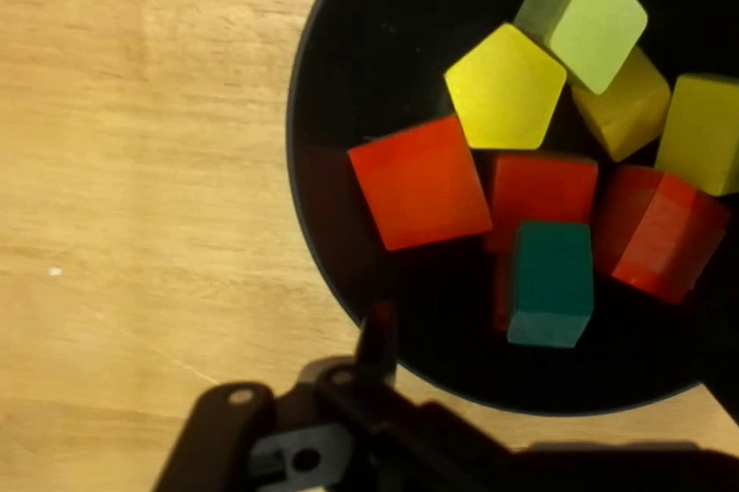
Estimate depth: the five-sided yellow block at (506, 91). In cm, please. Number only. 17.9
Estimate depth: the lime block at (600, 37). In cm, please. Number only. 17.4
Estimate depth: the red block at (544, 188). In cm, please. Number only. 19.7
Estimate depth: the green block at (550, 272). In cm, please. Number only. 17.8
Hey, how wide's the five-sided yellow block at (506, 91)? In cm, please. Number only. 3.6
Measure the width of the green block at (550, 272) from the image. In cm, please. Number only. 2.5
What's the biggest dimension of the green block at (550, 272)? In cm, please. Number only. 4.2
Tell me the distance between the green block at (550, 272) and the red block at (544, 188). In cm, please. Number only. 3.5
